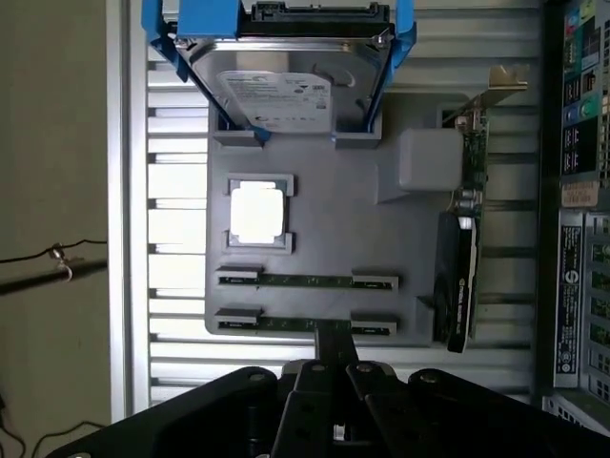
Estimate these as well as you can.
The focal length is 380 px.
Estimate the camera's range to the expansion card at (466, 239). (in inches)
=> 9.3 in
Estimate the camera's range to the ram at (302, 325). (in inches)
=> 12.3 in
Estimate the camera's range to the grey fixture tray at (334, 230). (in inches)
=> 12.4 in
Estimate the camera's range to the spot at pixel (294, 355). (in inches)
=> 12.9 in
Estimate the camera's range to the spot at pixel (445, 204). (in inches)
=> 12.2 in
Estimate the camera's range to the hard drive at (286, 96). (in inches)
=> 8.9 in
